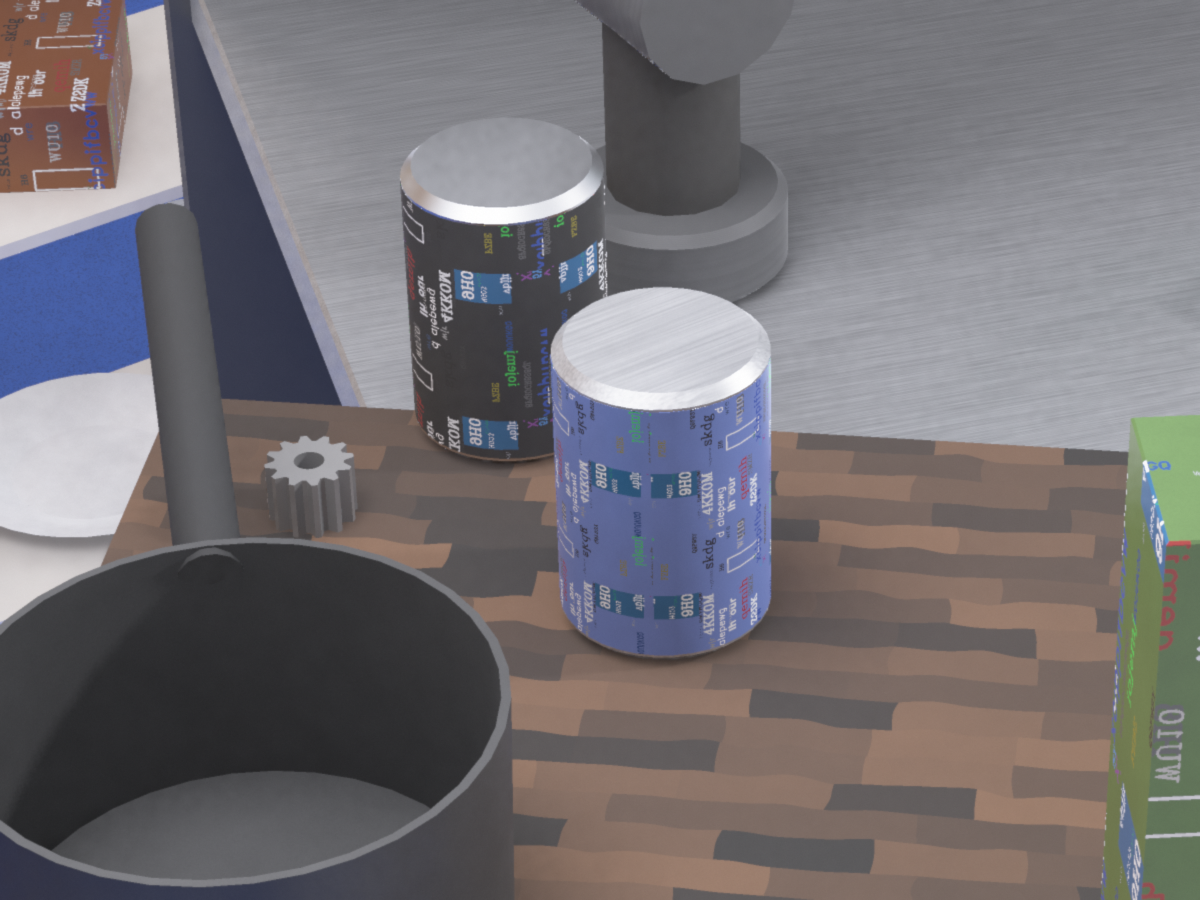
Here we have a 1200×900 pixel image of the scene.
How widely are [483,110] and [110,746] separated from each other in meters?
0.484

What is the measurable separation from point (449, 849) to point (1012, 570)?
0.315 metres

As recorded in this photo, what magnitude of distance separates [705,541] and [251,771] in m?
0.170

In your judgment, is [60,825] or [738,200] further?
[738,200]

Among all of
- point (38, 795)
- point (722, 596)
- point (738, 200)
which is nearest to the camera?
point (38, 795)

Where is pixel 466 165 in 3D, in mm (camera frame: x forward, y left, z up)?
(1373, 48, 103)

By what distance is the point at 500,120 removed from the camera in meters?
1.400

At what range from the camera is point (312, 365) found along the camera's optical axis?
1.889m

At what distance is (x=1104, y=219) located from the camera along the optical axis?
5.068 ft

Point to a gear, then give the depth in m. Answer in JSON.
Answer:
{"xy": [311, 486], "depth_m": 1.360}

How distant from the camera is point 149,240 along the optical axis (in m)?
1.314

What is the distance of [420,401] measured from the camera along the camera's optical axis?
4.639 feet

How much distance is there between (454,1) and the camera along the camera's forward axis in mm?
1719

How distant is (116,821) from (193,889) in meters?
0.172

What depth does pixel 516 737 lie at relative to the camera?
127.3 cm

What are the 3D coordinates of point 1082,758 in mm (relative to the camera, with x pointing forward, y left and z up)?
(1256, -160, -102)

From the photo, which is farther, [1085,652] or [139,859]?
[1085,652]

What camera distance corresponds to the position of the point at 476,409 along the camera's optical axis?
1.392 meters
